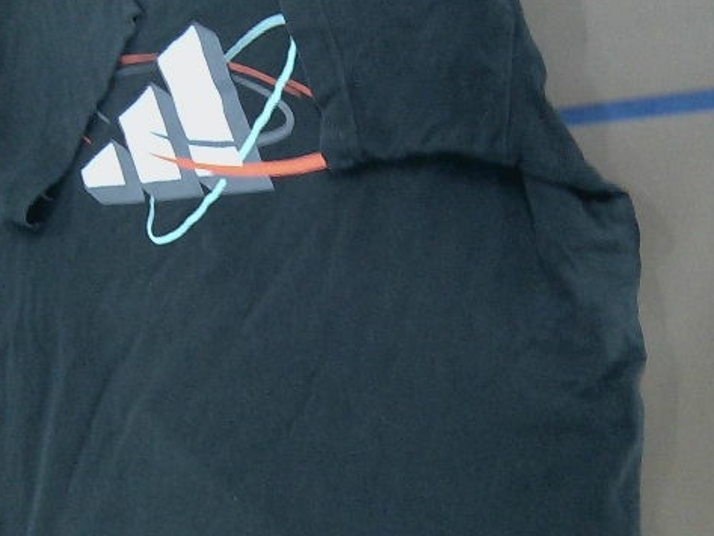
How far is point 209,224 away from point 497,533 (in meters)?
0.25

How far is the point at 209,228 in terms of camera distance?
441mm

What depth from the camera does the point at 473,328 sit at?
0.36 metres

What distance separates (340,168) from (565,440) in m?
0.19

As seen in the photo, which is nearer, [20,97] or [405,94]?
[405,94]

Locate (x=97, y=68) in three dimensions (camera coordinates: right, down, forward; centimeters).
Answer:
(-18.4, -14.1, 49.4)

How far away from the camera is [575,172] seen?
1.068 feet

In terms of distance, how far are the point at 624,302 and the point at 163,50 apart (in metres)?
0.33

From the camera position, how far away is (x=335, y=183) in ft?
1.32

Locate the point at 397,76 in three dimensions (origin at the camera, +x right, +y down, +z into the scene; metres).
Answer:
(0.021, -0.101, 0.377)

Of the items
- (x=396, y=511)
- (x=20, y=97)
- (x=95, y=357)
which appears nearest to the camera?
(x=396, y=511)

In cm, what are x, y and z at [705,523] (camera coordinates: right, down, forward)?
(15.2, 11.1, 30.7)

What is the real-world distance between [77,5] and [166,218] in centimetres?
18.2

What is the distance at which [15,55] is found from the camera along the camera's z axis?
534 mm

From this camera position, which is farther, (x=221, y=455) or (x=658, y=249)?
(x=221, y=455)

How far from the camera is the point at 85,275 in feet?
1.60

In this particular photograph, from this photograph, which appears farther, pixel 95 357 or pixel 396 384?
pixel 95 357

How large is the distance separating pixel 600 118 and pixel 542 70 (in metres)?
0.04

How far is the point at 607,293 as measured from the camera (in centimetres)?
31.9

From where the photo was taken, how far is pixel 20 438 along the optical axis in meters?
0.51

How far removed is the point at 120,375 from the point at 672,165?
357 mm

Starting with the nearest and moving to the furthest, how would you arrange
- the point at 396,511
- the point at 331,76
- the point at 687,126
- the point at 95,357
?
the point at 687,126, the point at 396,511, the point at 331,76, the point at 95,357

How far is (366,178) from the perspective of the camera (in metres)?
0.39
